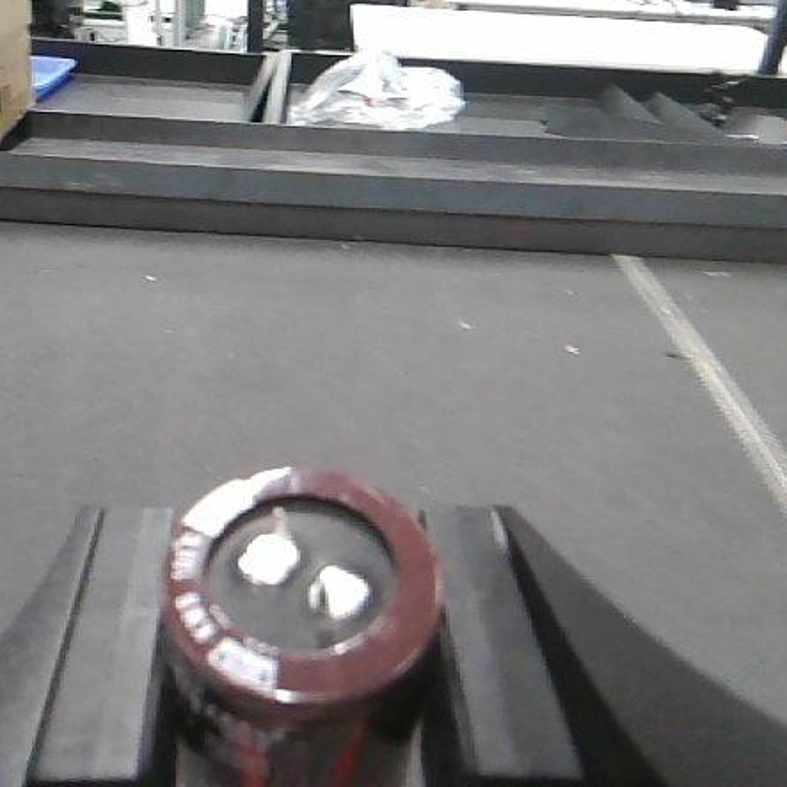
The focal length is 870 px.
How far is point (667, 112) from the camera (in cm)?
169.0
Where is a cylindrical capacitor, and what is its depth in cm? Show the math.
Location: (302, 601)
Edges: (164, 628), (436, 628)
Apparent size = 436 - 164 = 272 px
Actual size ~ 2.8 cm
Distance from the camera = focal length * actual size / apparent size = 870 * 2.8 / 272 = 9.0 cm
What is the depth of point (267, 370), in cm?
71.4
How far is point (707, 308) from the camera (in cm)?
82.9
